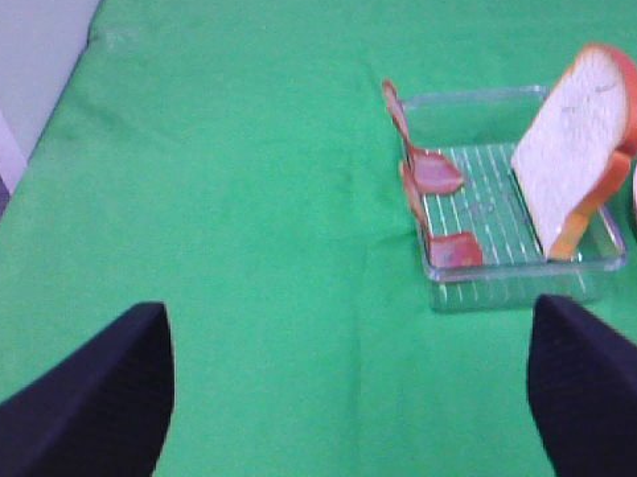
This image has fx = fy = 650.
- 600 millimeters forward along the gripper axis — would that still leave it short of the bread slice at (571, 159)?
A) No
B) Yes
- A
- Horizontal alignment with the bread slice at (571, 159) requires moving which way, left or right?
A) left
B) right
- B
